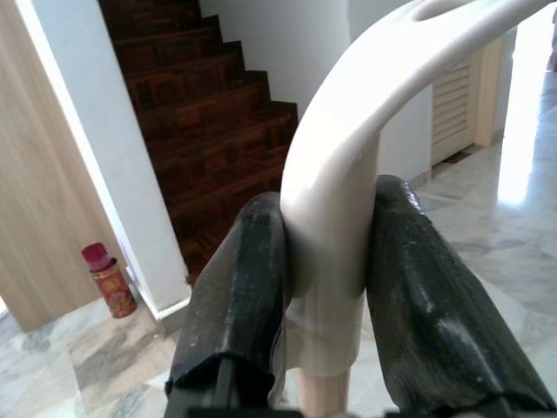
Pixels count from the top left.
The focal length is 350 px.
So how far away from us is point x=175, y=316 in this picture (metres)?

Its depth is about 1.176 m.

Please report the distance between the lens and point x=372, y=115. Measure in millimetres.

Around 61 mm.

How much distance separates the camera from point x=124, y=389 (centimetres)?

It's roughly 101.7 cm from the lens.

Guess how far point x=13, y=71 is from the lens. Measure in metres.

About 1.104 m from the camera.

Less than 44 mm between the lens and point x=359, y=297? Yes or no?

No

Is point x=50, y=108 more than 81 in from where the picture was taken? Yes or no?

No

